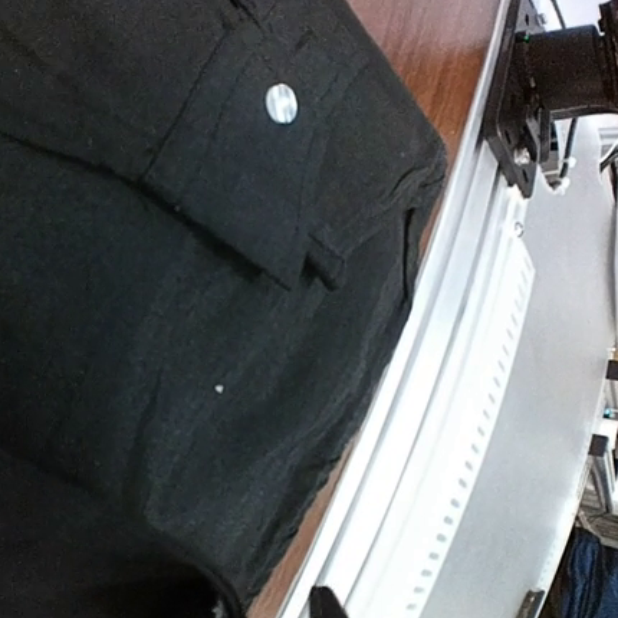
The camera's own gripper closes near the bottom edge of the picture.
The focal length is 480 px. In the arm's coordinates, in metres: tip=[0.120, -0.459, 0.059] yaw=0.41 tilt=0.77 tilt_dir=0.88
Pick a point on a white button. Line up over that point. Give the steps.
White button: at (279, 97)
Where the gripper would land: (165, 534)
Error right in the image ≈ 0.034 m
Error up in the image ≈ 0.125 m
Image right, in the arm's axes = (cos(yaw), sin(yaw)) = (cos(0.41), sin(0.41)) = (0.917, 0.399)
Image up, in the arm's axes = (-sin(yaw), cos(yaw)) = (-0.399, 0.917)
Move = error right × image right + error up × image up = 0.034 × (0.917, 0.399) + 0.125 × (-0.399, 0.917) = (-0.019, 0.128) m
New position = tip + move = (0.120, -0.459) + (-0.019, 0.128) = (0.101, -0.331) m
Length of the move = √((-0.019)² + 0.128²) = 0.129 m
Lined up already (within 0.02 m)? 0.129 ≥ 0.02, so no
